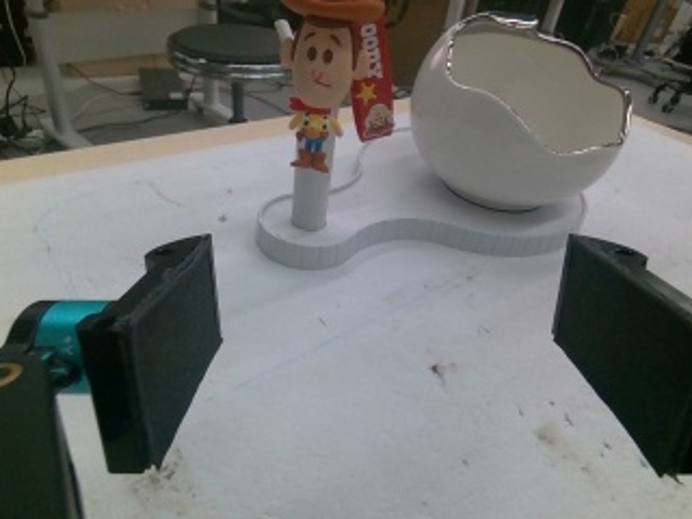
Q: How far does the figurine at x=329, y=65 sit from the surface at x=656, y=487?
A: It comes to 20.4 centimetres.
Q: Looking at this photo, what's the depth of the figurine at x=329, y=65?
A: Maybe 17.9 centimetres.
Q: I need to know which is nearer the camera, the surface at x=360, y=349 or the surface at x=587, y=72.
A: That would be the surface at x=360, y=349.
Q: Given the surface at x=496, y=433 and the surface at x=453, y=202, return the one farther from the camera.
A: the surface at x=453, y=202
